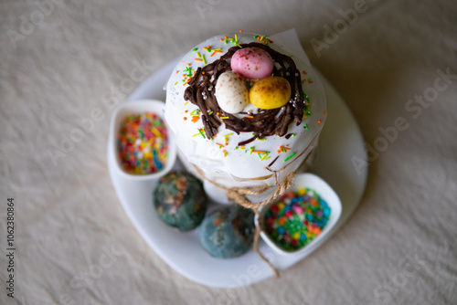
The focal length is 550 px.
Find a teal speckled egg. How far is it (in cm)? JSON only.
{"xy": [180, 200], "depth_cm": 49.1}
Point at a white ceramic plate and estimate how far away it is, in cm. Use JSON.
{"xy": [249, 263], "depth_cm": 50.2}
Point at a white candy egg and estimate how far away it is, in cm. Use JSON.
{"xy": [231, 92], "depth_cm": 36.5}
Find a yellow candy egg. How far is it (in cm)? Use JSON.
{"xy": [270, 92], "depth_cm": 36.2}
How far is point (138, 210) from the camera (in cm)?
50.7
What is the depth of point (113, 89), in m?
0.582
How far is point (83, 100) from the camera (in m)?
0.581
